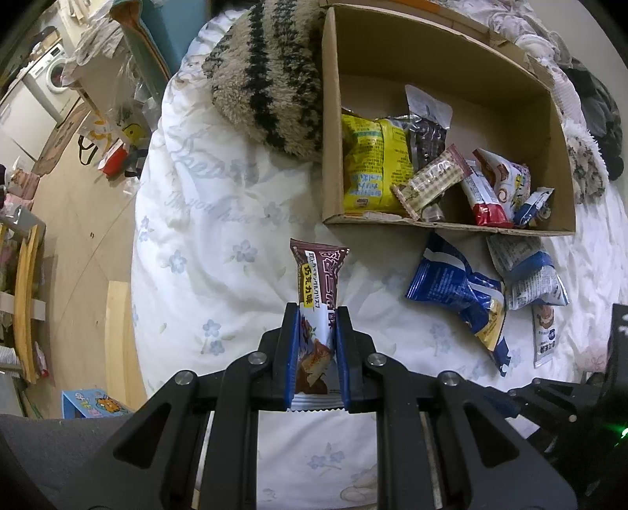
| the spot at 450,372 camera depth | 6 centimetres. |
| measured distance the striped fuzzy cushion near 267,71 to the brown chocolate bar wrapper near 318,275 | 21 centimetres. |
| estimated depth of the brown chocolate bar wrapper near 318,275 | 11 centimetres. |
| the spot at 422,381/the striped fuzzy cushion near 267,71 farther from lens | The striped fuzzy cushion near 267,71. |
